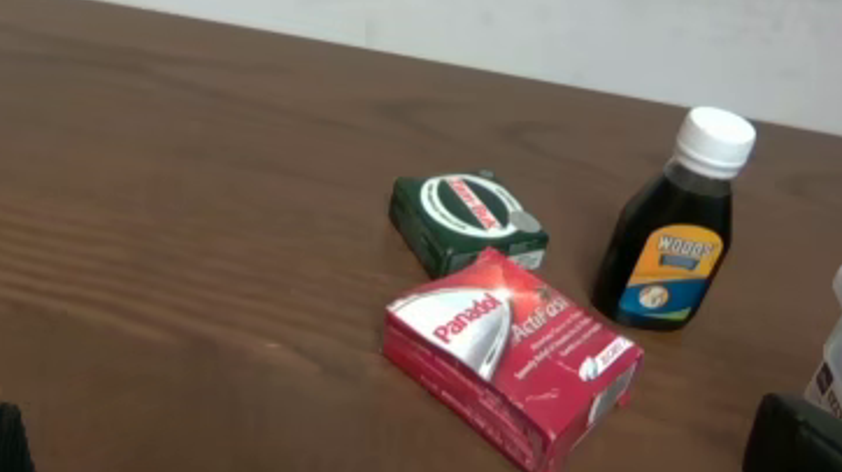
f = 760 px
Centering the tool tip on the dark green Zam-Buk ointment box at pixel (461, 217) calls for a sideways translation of forty-six millimetres to the right.
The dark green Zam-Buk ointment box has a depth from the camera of three hundred eighty-seven millimetres.
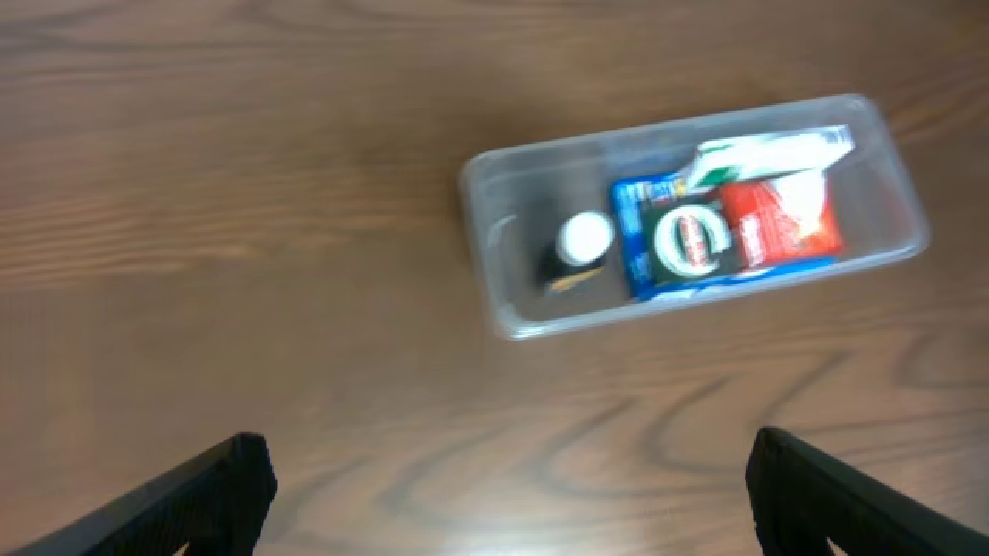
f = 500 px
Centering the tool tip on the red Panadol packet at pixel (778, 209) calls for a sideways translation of two hundred seventeen millimetres to the right.
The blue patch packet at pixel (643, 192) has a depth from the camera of four hundred twenty-five millimetres.
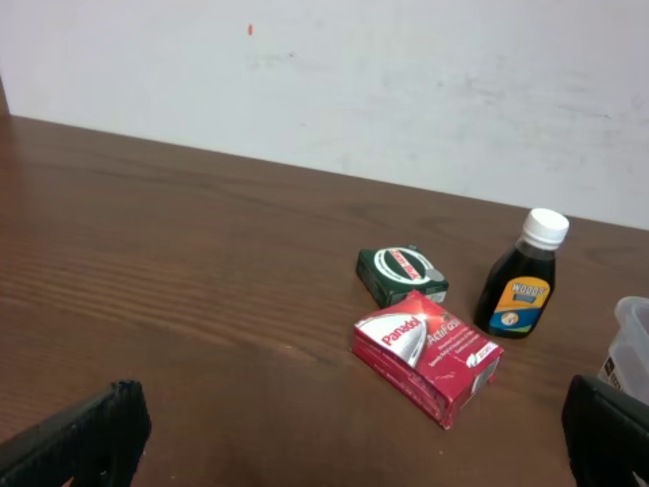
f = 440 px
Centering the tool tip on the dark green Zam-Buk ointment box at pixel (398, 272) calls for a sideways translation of forty-six millimetres to the right.
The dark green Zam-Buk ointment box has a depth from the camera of three hundred eighty-eight millimetres.
